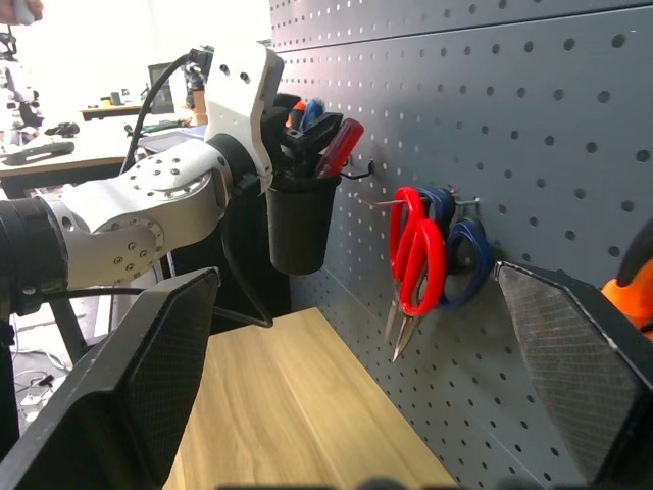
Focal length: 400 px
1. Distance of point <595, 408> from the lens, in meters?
0.069 m
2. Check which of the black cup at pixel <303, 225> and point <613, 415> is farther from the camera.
The black cup at pixel <303, 225>
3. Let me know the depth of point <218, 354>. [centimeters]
57.8 cm
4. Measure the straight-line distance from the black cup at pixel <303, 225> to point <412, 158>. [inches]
4.7 in
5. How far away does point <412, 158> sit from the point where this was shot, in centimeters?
33.6 cm
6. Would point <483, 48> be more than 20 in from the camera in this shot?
No
